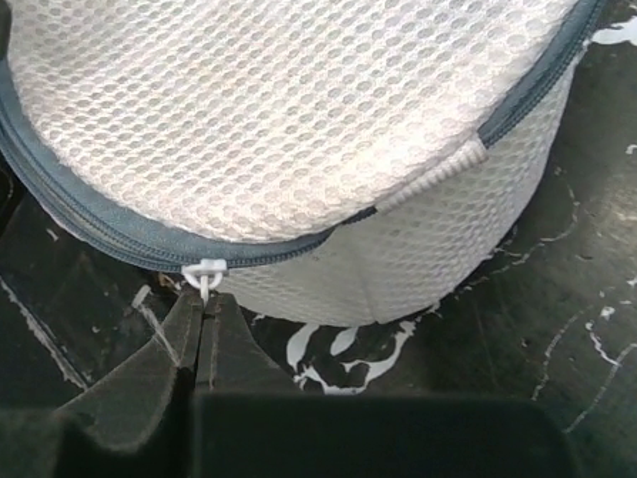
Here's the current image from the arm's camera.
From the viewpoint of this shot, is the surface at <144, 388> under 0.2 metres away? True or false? true
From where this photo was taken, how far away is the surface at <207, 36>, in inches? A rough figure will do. around 5 inches
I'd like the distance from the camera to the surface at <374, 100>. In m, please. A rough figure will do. around 0.12 metres
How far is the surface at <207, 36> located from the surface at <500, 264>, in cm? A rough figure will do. around 15 centimetres
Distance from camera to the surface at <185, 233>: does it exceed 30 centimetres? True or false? false
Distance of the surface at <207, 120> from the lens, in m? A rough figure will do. around 0.13 metres
